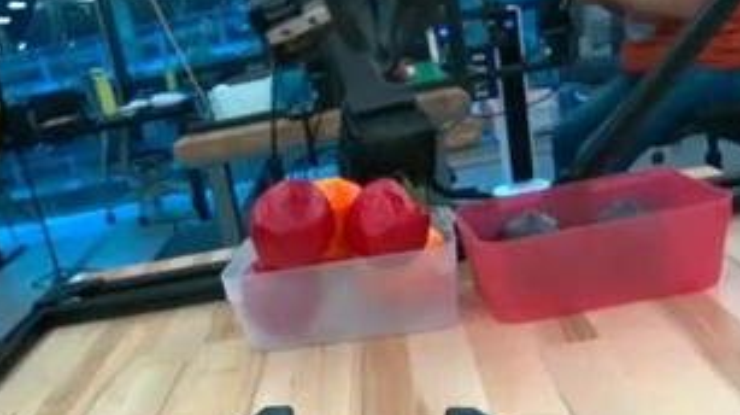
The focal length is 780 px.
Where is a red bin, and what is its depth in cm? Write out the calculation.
Location: (596, 256)
Edges: (470, 266), (729, 221)
Size in pixels = √((729 − 470)² + (266 − 221)²) = 263 px
Real size ≈ 18.3 cm
Distance from the camera = focal length × real size ÷ size in pixels = 780 × 18.3 ÷ 263 = 54.3 cm
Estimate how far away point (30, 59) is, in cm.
366.7
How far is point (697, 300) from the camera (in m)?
0.560
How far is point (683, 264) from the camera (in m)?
0.563
